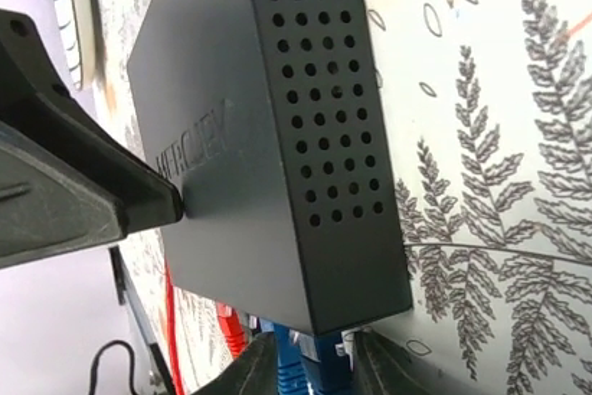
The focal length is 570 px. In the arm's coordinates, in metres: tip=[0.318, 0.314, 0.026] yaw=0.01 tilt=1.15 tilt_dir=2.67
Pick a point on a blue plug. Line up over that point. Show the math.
Blue plug: at (334, 388)
Spot straight below the gripper: (315, 344)
Offset right in the picture ≈ 0.009 m
Offset up in the picture ≈ -0.008 m
Picture right, in the arm's axes = (cos(yaw), sin(yaw)) = (cos(0.01), sin(0.01)) = (1.000, 0.010)
Picture up, in the arm's axes = (-sin(yaw), cos(yaw)) = (-0.010, 1.000)
Move = offset right · picture right + offset up · picture up = 0.009 · (1.000, 0.010) + (-0.008) · (-0.010, 1.000) = (0.009, -0.008) m
Target = tip + move = (0.318, 0.314) + (0.009, -0.008) = (0.327, 0.306) m
Length of the move = √(0.009² + (-0.008)²) = 0.012 m
Lined up before the move (within 0.02 m)? 0.012 < 0.02, so yes
